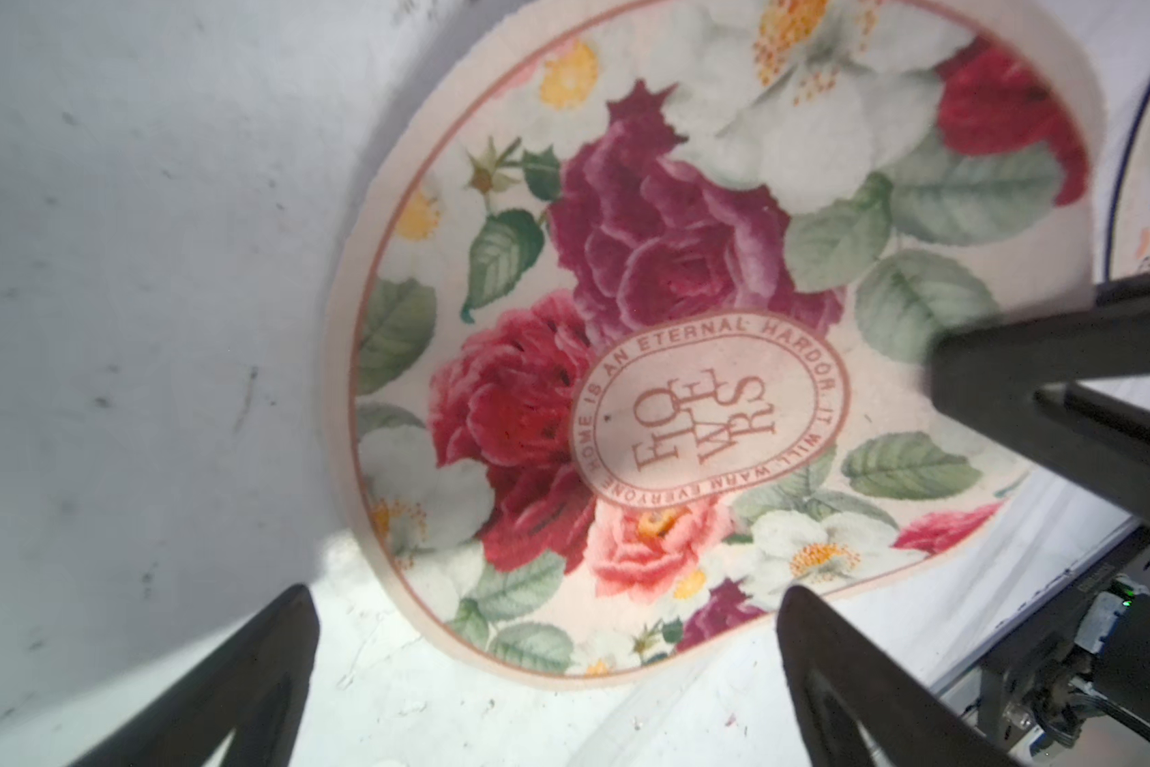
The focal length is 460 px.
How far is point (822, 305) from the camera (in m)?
0.103
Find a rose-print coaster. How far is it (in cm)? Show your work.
Position in the image: (743, 168)
Edge pixels: (328, 318), (1011, 318)
Size in the image = 1011 - 328 = 683 px
Physical size ≈ 14.4 cm
Distance from the camera = focal length · physical size / size in the image = 460 · 14.4 / 683 = 9.7 cm
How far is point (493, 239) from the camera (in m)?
0.094
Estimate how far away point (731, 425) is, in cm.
11.4
